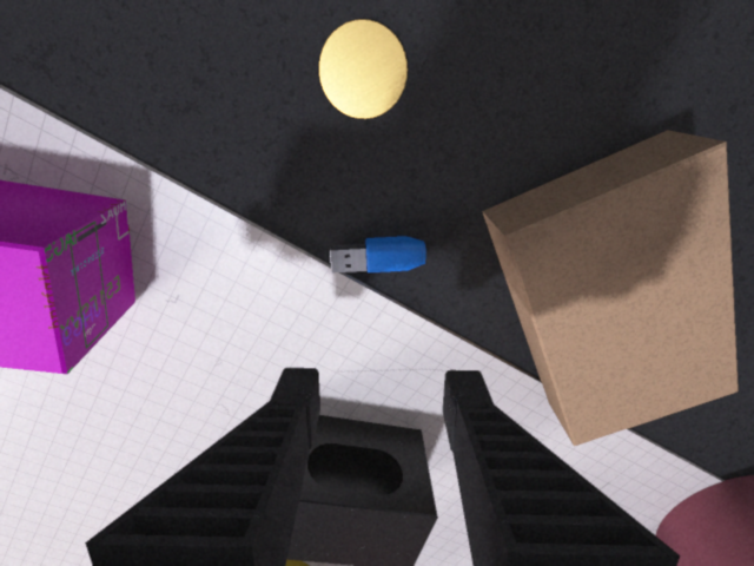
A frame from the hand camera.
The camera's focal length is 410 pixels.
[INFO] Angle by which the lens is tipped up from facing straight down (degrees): 27
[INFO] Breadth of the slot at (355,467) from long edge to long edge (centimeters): 2.0
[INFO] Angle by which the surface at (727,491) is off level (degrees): 89
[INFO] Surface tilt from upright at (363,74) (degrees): 90
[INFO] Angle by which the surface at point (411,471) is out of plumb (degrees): 0
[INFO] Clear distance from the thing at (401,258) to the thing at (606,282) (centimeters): 2.1
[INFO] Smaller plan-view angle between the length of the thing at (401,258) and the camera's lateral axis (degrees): 2
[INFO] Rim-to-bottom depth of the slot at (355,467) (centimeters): 1.0
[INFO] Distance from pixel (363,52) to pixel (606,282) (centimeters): 9.7
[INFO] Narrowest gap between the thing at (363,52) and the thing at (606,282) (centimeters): 4.4
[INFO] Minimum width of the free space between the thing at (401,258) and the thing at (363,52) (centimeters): 3.8
